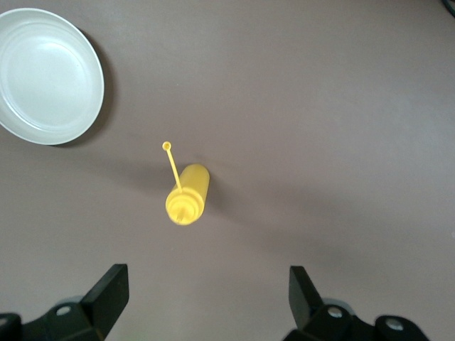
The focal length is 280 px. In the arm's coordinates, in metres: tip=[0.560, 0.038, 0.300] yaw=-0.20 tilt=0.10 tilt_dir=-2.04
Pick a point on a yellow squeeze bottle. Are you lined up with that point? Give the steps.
Yellow squeeze bottle: at (185, 202)
Going straight down, the gripper lands at: (225, 169)
Error right in the image: about -0.043 m
Error up in the image: about -0.011 m
Image right, in the arm's axes = (cos(yaw), sin(yaw)) = (cos(-0.20), sin(-0.20)) = (0.980, -0.199)
Image up, in the arm's axes = (-sin(yaw), cos(yaw)) = (0.199, 0.980)
Move = error right * image right + error up * image up = -0.043 * (0.980, -0.199) + (-0.011) * (0.199, 0.980) = (-0.044, -0.002) m
New position = tip + move = (0.560, 0.038) + (-0.044, -0.002) = (0.516, 0.036) m
Length of the move = sqrt((-0.044)^2 + (-0.002)^2) = 0.044 m
Lined up (within 0.02 m)? 0.044 >= 0.02, so no
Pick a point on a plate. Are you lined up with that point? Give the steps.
Plate: at (51, 71)
Going straight down, the gripper lands at: (225, 169)
Error right in the image: about -0.273 m
Error up in the image: about 0.164 m
Image right, in the arm's axes = (cos(yaw), sin(yaw)) = (cos(-0.20), sin(-0.20)) = (0.980, -0.199)
Image up, in the arm's axes = (-sin(yaw), cos(yaw)) = (0.199, 0.980)
Move = error right * image right + error up * image up = -0.273 * (0.980, -0.199) + 0.164 * (0.199, 0.980) = (-0.235, 0.215) m
New position = tip + move = (0.560, 0.038) + (-0.235, 0.215) = (0.325, 0.253) m
Length of the move = sqrt((-0.235)^2 + 0.215^2) = 0.319 m
Lined up (within 0.02 m)? 0.319 >= 0.02, so no
